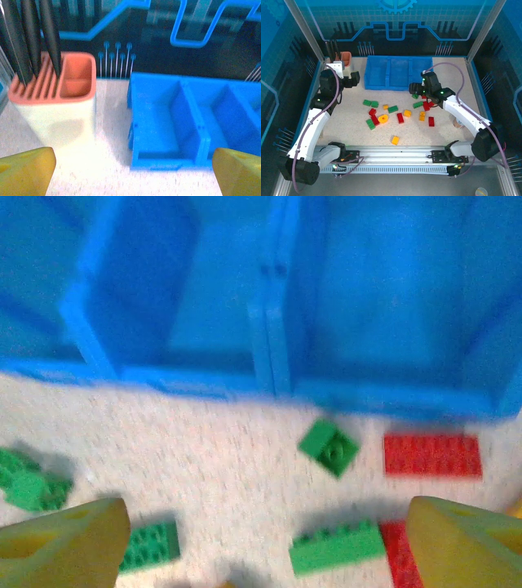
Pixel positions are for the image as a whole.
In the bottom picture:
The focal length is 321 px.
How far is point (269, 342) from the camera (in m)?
0.210
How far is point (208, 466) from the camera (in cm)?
29.0
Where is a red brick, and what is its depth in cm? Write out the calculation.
Position in the image: (432, 455)
Edges: (432, 477), (433, 434)
Span in the image = √((433 - 432)² + (477 - 434)²) = 43 px
True span ≈ 3.2 cm
Depth = focal length · true span / span in the image = 321 · 3.2 / 43 = 23.9 cm
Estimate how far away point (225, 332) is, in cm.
32.4
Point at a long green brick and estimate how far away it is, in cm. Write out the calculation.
Position in the image: (336, 549)
Edges: (290, 557), (381, 536)
Span in the image = √((381 - 290)² + (557 - 536)²) = 93 px
True span ≈ 6.4 cm
Depth = focal length · true span / span in the image = 321 · 6.4 / 93 = 22.1 cm
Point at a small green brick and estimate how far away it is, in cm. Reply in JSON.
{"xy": [328, 446], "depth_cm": 24.9}
